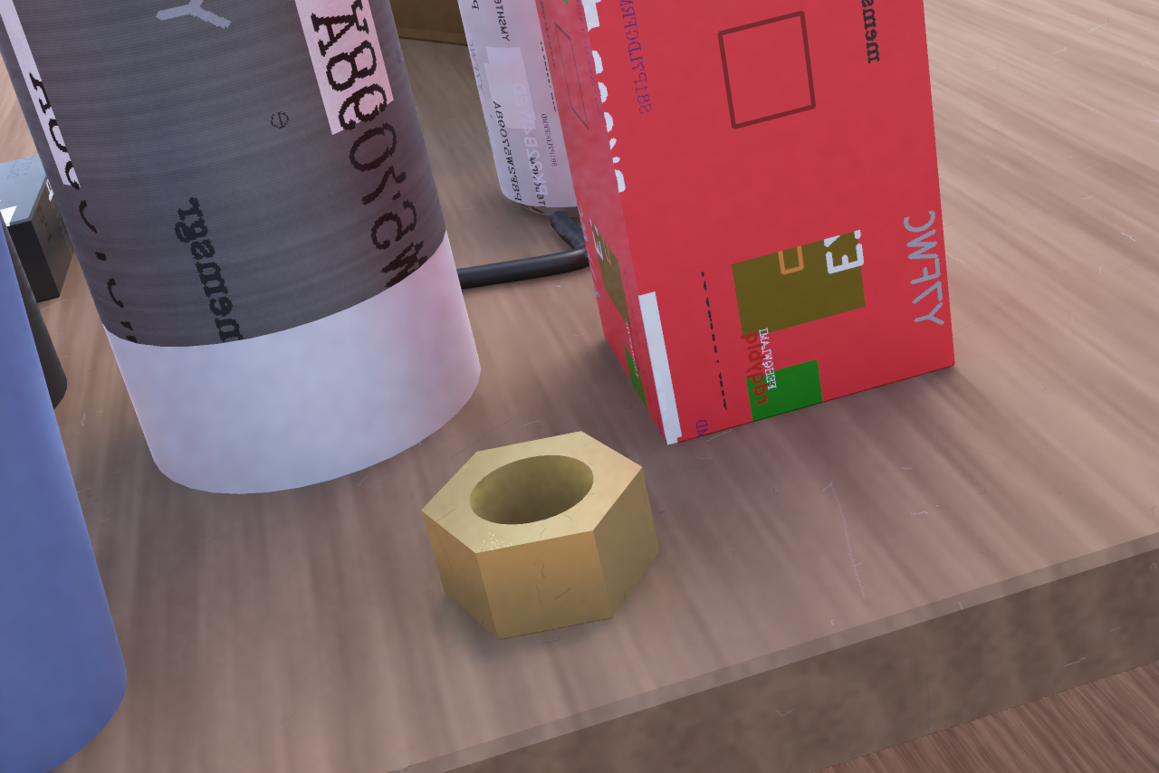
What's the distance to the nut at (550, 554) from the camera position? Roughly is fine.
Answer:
28 cm.
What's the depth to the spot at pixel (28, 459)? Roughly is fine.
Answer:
26 cm.
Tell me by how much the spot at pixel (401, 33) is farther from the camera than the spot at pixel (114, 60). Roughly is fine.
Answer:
43 cm.
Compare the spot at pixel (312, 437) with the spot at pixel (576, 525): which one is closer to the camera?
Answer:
The spot at pixel (576, 525).
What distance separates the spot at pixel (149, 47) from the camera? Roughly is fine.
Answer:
31 cm.
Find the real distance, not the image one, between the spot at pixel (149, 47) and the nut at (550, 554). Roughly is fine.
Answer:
13 cm.
